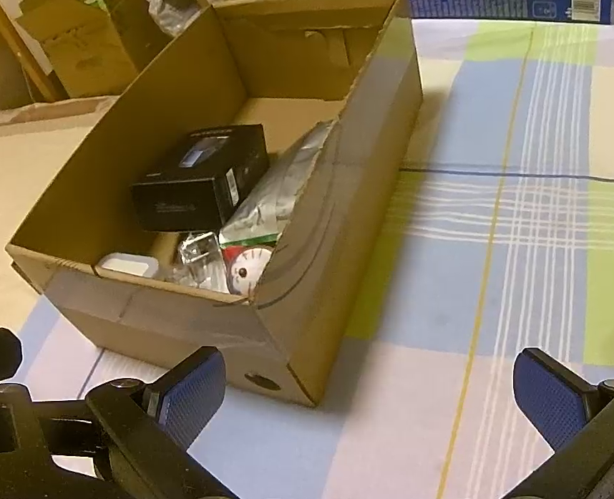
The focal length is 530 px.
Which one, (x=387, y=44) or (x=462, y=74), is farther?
(x=462, y=74)

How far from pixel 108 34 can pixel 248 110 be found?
32.07 inches

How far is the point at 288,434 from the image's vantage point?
13.45 inches

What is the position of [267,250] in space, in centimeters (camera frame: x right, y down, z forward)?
(-2.7, 0.1, 36.7)

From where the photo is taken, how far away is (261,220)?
0.392m

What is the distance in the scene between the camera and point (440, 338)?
356mm

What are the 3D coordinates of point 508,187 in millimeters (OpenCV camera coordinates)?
(167, -51, 423)

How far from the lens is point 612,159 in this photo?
0.407 meters

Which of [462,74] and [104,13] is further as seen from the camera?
[104,13]

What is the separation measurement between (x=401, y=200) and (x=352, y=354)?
0.147 meters

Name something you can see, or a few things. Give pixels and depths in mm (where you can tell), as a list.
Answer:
- white case (129, 265)
- pouch (278, 190): 396 mm
- black box (200, 180): 402 mm

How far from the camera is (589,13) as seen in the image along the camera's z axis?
0.526m

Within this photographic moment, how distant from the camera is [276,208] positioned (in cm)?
38.8

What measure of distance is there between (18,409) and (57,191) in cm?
34.1

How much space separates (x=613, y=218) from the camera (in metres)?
0.372

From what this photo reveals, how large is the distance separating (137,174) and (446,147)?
281 mm

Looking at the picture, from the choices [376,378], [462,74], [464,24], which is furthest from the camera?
[464,24]

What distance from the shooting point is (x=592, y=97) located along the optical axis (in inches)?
18.16
